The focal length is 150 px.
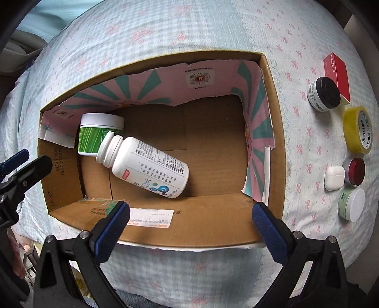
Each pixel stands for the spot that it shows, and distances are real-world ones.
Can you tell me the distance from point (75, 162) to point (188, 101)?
0.230 m

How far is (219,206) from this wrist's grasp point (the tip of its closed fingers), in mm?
49

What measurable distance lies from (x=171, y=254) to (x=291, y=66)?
1.261ft

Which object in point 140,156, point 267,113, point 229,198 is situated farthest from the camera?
point 229,198

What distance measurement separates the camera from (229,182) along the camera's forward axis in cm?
19.3

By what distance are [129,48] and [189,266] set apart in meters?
0.417

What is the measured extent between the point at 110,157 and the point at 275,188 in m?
0.161

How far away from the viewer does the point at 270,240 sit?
7.6 centimetres

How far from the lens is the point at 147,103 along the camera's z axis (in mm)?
184

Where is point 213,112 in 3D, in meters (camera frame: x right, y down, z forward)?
(0.033, -0.067, 0.186)

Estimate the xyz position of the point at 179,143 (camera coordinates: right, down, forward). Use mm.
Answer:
(-14, -26, 198)

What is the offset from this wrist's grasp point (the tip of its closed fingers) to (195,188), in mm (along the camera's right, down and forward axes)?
(7, 0, 71)

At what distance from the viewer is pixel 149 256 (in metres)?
0.222

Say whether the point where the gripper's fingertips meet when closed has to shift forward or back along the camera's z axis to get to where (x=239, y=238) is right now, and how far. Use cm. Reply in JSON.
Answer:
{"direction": "back", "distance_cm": 2.1}

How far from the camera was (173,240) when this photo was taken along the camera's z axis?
0.381ft

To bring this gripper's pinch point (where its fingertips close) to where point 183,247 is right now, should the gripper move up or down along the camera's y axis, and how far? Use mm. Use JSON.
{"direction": "down", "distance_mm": 37}

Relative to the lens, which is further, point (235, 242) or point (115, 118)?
point (115, 118)

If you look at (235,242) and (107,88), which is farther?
(107,88)

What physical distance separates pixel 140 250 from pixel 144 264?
0.036m

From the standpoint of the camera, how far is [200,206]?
166mm

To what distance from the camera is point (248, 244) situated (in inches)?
4.01

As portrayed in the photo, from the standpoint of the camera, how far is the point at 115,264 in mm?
236

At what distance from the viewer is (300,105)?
168 millimetres

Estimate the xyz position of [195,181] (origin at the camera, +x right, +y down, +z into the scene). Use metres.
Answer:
(0.008, 0.027, 0.200)

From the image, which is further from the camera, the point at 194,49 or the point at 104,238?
the point at 194,49

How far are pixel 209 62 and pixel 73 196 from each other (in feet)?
0.949

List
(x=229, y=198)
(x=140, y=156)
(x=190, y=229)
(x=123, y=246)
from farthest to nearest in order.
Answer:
(x=123, y=246)
(x=229, y=198)
(x=140, y=156)
(x=190, y=229)
